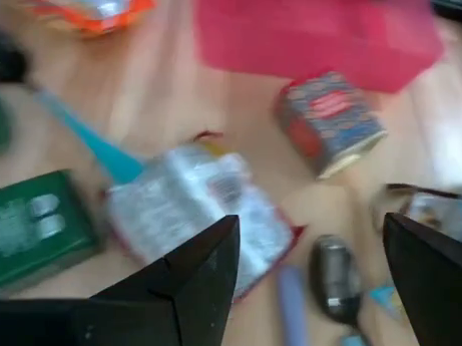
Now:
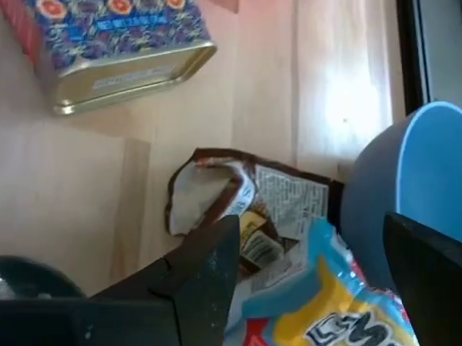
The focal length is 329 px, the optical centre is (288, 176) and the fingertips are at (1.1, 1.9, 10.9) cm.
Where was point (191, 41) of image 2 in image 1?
[376, 132]
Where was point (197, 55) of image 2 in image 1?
[375, 139]
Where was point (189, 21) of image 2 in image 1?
[373, 123]
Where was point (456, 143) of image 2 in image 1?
out of view
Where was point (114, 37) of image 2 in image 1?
[348, 139]
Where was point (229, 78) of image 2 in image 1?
[386, 147]
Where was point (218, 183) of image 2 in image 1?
[403, 197]
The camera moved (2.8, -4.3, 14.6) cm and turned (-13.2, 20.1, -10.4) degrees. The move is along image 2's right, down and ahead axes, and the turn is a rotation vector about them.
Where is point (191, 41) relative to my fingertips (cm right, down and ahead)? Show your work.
Match in image 1: (376, 132)
Lens distortion: small
Without the rotation = (376, 132) rotated by (13.2, -20.1, 10.4) degrees = (274, 60)
Parallax in x = 274 - 191 = 83 px
Pixels from centre = 274 - 288 = -14 px
Depth = (focal length * move right - pixels from centre * move ahead) / parallax = (329 * 2.8 - (-14) * 14.6) / 83 = (921.2 - (-204.4)) / 83 = 1125.6 / 83 = 13.6 cm
Right of the camera = (x - centre x) * depth / focal length = (191 - 288) * 13.6 / 329 = -4.0 cm
Down from the camera = (y - centre y) * depth / focal length = (41 - 176) * 13.6 / 329 = -5.6 cm
From the fingertips = (right, down, depth) - fingertips = (-4.0, -5.6, 13.6) - (1.1, 1.9, 10.9) = (-5.1, -7.5, 2.7) cm
Is that point where the fingertips would close? no
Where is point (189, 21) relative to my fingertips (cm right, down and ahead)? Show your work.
Match in image 1: (373, 123)
Lens distortion: small
Without the rotation = (373, 123) rotated by (13.2, -20.1, 10.4) degrees = (273, 50)
Parallax in x = 273 - 189 = 84 px
Pixels from centre = 273 - 288 = -15 px
Depth = (focal length * move right - pixels from centre * move ahead) / parallax = (329 * 2.8 - (-15) * 14.6) / 84 = (921.2 - (-219)) / 84 = 1140.2 / 84 = 13.6 cm
Right of the camera = (x - centre x) * depth / focal length = (189 - 288) * 13.6 / 329 = -4.1 cm
Down from the camera = (y - centre y) * depth / focal length = (21 - 176) * 13.6 / 329 = -6.4 cm
From the fingertips = (right, down, depth) - fingertips = (-4.1, -6.4, 13.6) - (1.1, 1.9, 10.9) = (-5.2, -8.3, 2.7) cm
Is that point where the fingertips would close? no
